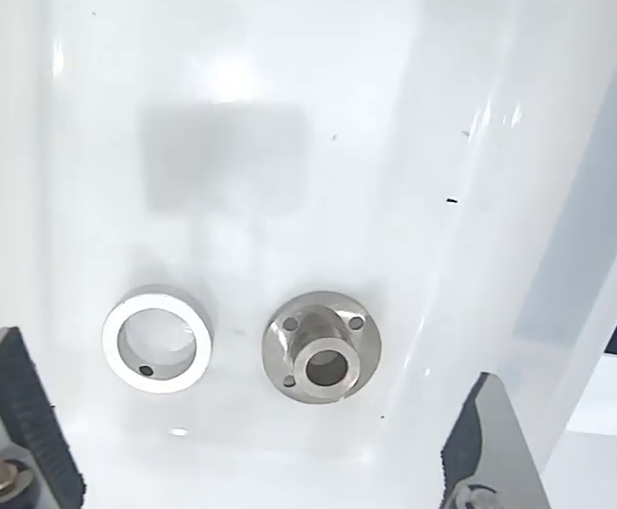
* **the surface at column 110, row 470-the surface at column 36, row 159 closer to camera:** the surface at column 36, row 159
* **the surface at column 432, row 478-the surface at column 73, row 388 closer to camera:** the surface at column 73, row 388
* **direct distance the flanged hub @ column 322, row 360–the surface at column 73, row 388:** 12.6 cm
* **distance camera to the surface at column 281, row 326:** 21.9 cm
